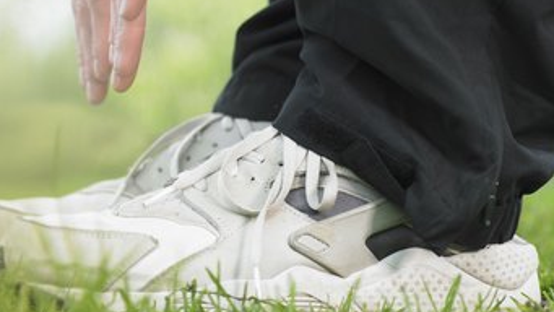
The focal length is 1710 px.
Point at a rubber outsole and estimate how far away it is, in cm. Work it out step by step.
Pixel: (356, 291)
Edge pixels: (30, 286), (536, 281)
Span in pixels = √((536 - 30)² + (286 - 281)²) = 506 px
Real span ≈ 27.2 cm
Depth = focal length × real span / span in pixels = 1710 × 27.2 / 506 = 91.9 cm
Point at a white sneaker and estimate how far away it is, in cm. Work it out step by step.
Pixel: (262, 244)
Edge pixels: (8, 234), (535, 259)
Span in pixels = √((535 - 8)² + (259 - 234)²) = 528 px
Real span ≈ 28.8 cm
Depth = focal length × real span / span in pixels = 1710 × 28.8 / 528 = 93.3 cm
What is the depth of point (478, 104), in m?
0.91
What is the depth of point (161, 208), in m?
0.97
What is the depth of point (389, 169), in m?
0.93
